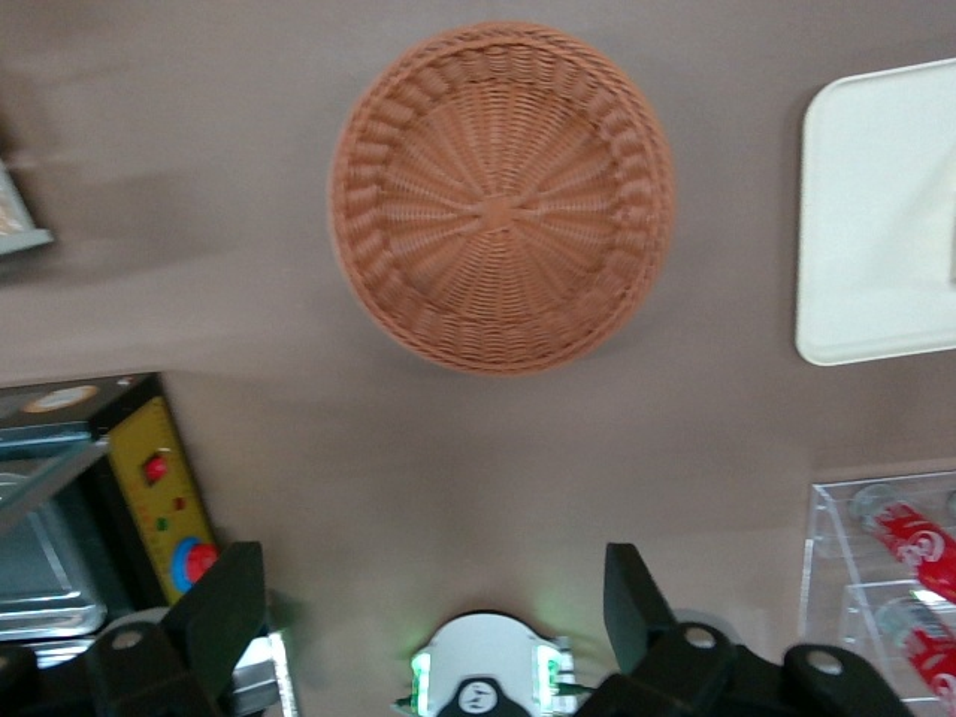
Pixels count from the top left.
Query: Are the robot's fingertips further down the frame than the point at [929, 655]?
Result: no
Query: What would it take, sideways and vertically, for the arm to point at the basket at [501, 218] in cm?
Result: right 3.2 cm / up 12.4 cm
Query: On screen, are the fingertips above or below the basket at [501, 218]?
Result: below
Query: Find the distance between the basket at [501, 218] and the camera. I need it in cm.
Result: 53.4 cm
